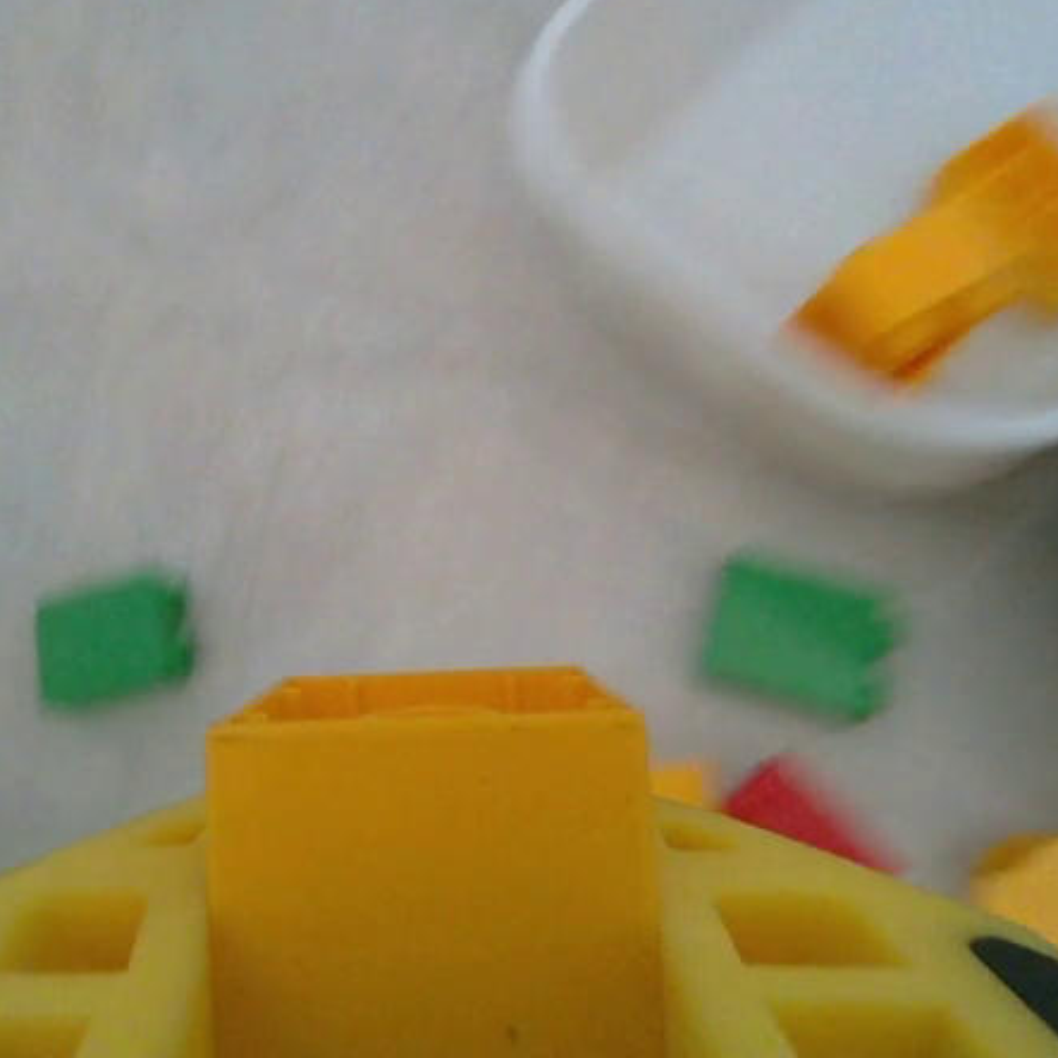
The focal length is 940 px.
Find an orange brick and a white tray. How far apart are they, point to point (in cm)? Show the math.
Orange brick: at (428, 858), depth ≈ 6.3 cm
White tray: at (686, 304), depth ≈ 21.0 cm
Gap across the image ≈ 8.8 cm
Depth gap = 21.0 - 6.3 = 14.7 cm
Distance = sqrt(gap across the image^2 + depth gap^2) = sqrt(8.8^2 + 14.7^2) = 17.1 cm
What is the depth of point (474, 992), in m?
0.062
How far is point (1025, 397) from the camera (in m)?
0.241
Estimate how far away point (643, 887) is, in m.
0.063
